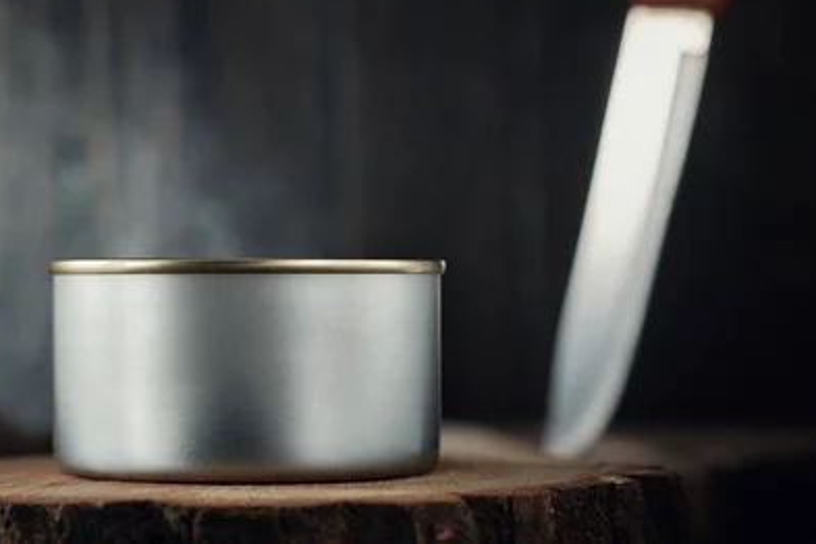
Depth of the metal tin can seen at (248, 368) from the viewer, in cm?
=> The camera is 66.5 cm from the metal tin can seen at (248, 368).
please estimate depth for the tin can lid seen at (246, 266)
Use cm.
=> I'd estimate 66.5 cm.
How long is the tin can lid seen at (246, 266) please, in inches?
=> Looks like 3.4 in.
